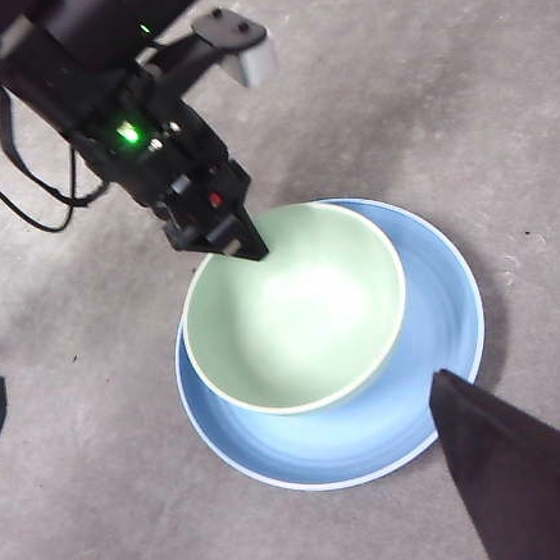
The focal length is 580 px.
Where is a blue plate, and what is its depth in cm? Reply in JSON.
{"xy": [354, 441], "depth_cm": 33.9}
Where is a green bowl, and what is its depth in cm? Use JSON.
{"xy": [288, 329], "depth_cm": 38.4}
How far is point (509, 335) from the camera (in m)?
0.34
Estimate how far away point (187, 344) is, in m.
0.36
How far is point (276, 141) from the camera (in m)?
0.51
